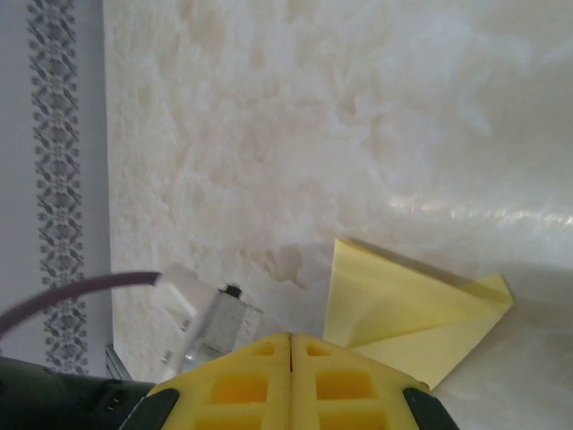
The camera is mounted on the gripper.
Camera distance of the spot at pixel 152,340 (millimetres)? 477 millimetres
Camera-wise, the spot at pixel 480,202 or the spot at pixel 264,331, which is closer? the spot at pixel 480,202
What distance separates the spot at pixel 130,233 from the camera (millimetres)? 533 millimetres
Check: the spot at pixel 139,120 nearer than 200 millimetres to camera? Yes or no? no
